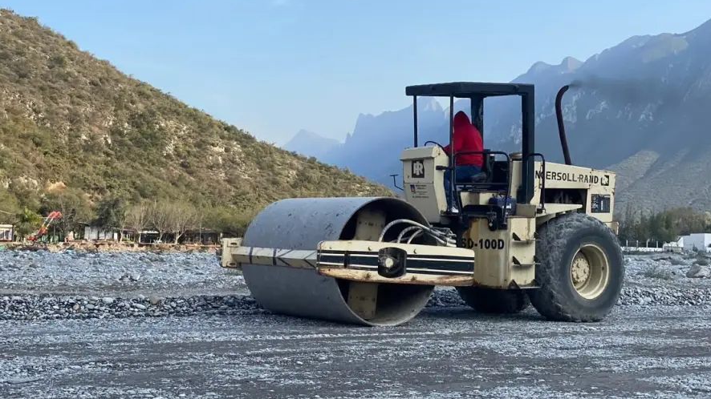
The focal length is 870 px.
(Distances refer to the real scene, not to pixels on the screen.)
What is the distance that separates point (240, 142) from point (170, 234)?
21576 millimetres

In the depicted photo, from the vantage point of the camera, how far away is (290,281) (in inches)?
383

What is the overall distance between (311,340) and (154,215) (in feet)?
149

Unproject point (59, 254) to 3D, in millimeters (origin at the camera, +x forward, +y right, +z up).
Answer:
(26996, -9222, -1714)

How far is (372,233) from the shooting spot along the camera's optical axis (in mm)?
10234

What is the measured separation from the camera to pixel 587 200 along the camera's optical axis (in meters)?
11.6

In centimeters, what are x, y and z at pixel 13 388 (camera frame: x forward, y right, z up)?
(590, -233, -129)

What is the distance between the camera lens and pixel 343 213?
30.8 feet

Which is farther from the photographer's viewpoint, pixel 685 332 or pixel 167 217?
pixel 167 217

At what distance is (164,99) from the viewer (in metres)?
75.9

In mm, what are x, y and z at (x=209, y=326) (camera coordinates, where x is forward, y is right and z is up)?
(9455, -1595, -1385)

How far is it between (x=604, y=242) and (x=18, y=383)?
7.47 metres

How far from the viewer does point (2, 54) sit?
7071 cm

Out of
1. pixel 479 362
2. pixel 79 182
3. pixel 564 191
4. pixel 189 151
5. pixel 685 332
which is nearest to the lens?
pixel 479 362

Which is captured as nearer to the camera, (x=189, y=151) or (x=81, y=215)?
(x=81, y=215)

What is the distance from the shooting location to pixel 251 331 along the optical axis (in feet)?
29.7

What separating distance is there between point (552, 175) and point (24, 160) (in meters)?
51.5

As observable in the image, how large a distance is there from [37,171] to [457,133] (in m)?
50.8

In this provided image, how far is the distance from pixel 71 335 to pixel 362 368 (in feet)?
10.8

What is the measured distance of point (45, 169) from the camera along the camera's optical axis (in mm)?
57252

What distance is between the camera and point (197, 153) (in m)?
68.0

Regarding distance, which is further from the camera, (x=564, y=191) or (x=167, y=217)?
(x=167, y=217)

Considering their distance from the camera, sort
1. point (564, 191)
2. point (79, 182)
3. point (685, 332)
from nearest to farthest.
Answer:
point (685, 332)
point (564, 191)
point (79, 182)
